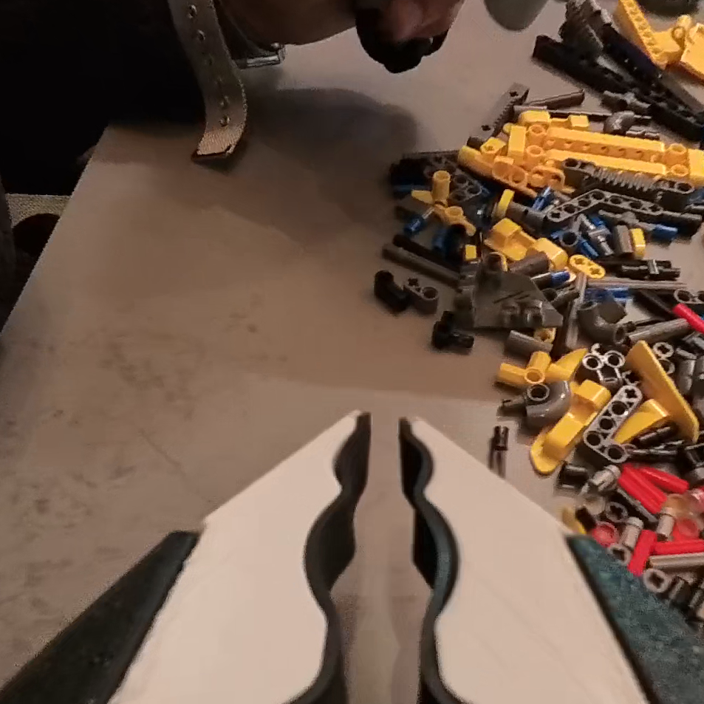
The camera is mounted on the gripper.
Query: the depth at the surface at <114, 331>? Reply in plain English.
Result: The depth is 9.2 inches.
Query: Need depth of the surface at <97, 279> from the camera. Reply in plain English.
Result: 9.9 inches, roughly.
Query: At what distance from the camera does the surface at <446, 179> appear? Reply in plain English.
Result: The surface at <446, 179> sits about 10.3 inches away.
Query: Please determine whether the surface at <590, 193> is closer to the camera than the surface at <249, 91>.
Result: Yes.
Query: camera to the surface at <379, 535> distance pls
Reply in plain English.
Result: Roughly 6.9 inches.
